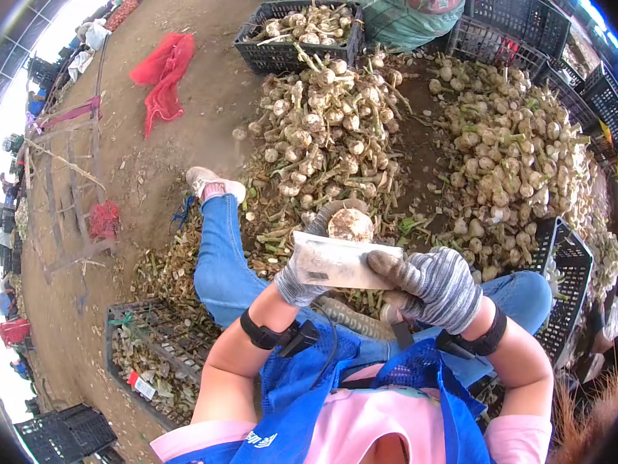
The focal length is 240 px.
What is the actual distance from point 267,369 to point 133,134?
4.298 feet

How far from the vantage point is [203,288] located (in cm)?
46.3

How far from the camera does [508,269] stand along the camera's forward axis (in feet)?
1.832

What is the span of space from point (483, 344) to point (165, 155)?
122.2 cm

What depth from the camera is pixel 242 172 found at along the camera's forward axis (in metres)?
0.794

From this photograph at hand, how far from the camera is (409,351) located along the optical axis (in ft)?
1.172

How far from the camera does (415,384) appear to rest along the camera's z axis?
305 millimetres

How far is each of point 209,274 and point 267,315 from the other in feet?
0.849

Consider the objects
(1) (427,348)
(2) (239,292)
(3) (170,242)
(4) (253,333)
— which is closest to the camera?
(4) (253,333)

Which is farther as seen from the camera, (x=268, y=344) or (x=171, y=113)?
(x=171, y=113)

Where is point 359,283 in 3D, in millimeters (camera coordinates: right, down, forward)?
(50, 51, 230)

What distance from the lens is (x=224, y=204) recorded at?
667mm

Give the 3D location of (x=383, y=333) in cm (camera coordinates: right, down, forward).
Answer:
(17.8, 24.3, 50.9)

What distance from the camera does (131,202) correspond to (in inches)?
36.07

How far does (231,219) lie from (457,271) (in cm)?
57.1

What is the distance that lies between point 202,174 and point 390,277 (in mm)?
730

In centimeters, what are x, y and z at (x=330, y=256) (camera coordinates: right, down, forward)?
(2.1, 2.3, 22.9)

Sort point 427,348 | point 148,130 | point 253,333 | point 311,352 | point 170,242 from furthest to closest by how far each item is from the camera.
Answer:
point 148,130, point 170,242, point 311,352, point 427,348, point 253,333

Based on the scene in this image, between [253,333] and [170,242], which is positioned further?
[170,242]

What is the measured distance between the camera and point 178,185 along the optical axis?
0.867 metres

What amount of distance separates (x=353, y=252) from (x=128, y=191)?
1.209 metres

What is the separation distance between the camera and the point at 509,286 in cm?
34.3

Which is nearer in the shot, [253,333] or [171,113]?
[253,333]
